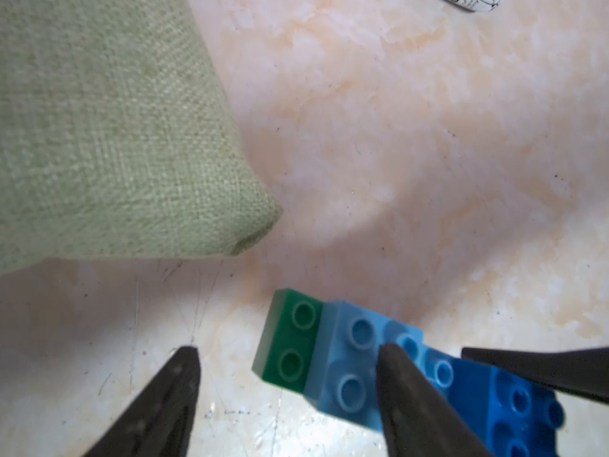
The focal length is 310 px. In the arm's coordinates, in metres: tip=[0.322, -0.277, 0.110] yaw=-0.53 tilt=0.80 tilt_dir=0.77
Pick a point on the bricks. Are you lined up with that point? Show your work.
Bricks: at (344, 360)
Where the gripper would land if lowered straight down: (271, 349)
Offset right in the image: about 0.020 m
Offset up in the image: about -0.001 m
Image right, in the arm's axes = (cos(yaw), sin(yaw)) = (cos(-0.53), sin(-0.53)) = (0.863, -0.506)
Image up, in the arm's axes = (-sin(yaw), cos(yaw)) = (0.506, 0.863)
Move = offset right * image right + offset up * image up = 0.020 * (0.863, -0.506) + (-0.001) * (0.506, 0.863) = (0.017, -0.011) m
New position = tip + move = (0.322, -0.277) + (0.017, -0.011) = (0.339, -0.288) m
Length of the move = sqrt(0.017^2 + (-0.011)^2) = 0.02025 m
Lined up (within 0.02 m)? 0.02025 >= 0.02, so no
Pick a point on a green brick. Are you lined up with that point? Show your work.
Green brick: at (288, 343)
Where the gripper would land if lowered straight down: (271, 349)
Offset right in the image: about 0.006 m
Offset up in the image: about 0.001 m
Image right, in the arm's axes = (cos(yaw), sin(yaw)) = (cos(-0.53), sin(-0.53)) = (0.863, -0.506)
Image up, in the arm's axes = (-sin(yaw), cos(yaw)) = (0.506, 0.863)
Move = offset right * image right + offset up * image up = 0.006 * (0.863, -0.506) + 0.001 * (0.506, 0.863) = (0.006, -0.002) m
New position = tip + move = (0.322, -0.277) + (0.006, -0.002) = (0.328, -0.279) m
Length of the move = sqrt(0.006^2 + (-0.002)^2) = 0.006 m
Lined up (within 0.02 m)? 0.006 < 0.02, so yes
